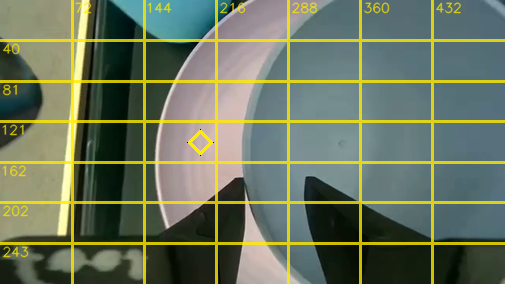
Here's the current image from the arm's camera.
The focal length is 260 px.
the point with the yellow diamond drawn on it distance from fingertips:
3 inches.
